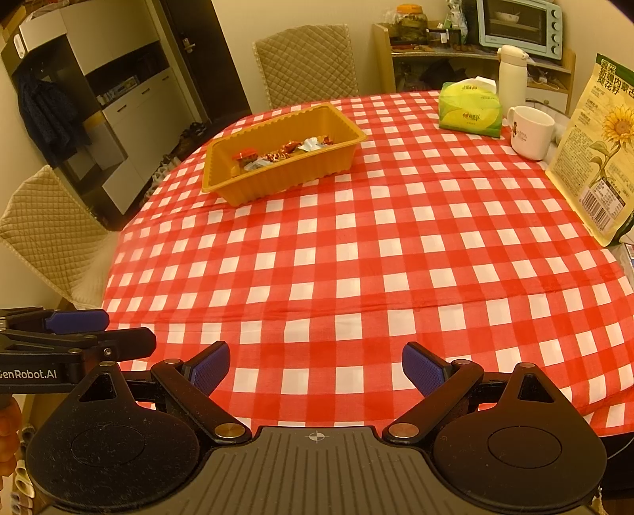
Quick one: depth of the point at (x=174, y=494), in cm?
3.6 cm
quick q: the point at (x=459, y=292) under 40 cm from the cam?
Yep
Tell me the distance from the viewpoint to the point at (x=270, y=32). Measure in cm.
109.3 cm
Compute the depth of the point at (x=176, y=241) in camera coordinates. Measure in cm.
46.9 cm
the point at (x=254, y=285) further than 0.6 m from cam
Nope
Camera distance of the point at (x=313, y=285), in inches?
13.9 in
